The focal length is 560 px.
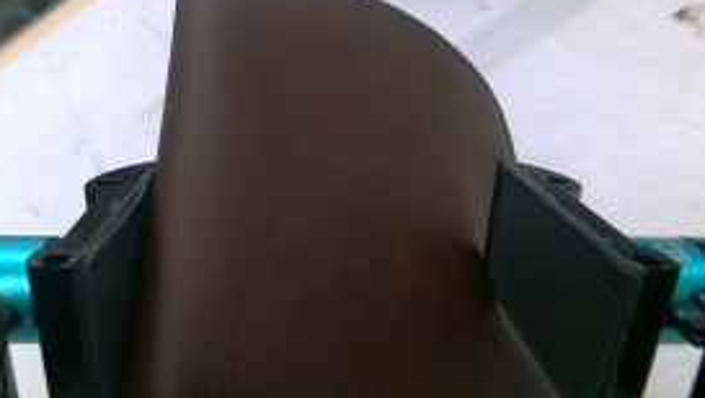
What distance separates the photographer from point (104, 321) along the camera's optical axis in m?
0.07

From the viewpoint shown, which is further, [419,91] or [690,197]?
[690,197]

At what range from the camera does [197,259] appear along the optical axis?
74 millimetres

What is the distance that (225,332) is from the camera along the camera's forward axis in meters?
0.07

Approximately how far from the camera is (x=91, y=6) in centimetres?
30.2

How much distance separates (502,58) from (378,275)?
12.3 centimetres

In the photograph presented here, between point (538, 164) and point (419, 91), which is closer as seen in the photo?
point (419, 91)

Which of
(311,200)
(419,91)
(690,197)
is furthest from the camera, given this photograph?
(690,197)

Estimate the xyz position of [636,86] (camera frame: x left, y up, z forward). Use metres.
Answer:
(-0.077, 0.031, 0.164)

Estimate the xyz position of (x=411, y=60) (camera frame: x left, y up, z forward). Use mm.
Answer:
(-11, 27, 111)

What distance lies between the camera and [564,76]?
0.569 feet

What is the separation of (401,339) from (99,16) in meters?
0.28

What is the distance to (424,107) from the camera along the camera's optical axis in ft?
0.34

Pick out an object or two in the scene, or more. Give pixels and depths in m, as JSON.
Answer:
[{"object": "pouch", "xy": [324, 169], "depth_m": 0.089}]

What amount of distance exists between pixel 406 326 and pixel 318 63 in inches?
1.91

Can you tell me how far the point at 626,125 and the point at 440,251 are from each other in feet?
0.30

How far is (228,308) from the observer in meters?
0.07

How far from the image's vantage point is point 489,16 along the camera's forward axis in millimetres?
197
